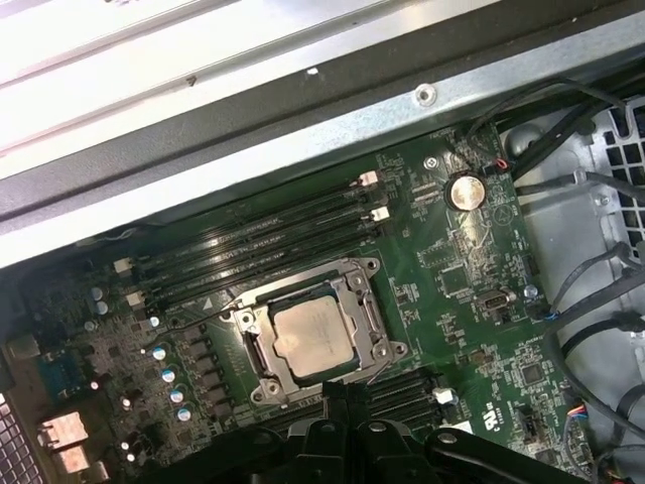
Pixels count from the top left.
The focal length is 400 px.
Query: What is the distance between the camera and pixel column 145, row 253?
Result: Pixel column 145, row 253 appears at a camera distance of 24.3 cm.
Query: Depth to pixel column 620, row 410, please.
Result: The estimated depth of pixel column 620, row 410 from the camera is 24.7 cm.
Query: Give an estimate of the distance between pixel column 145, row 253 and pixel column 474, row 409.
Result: The 3D distance between pixel column 145, row 253 and pixel column 474, row 409 comes to 23.0 cm.
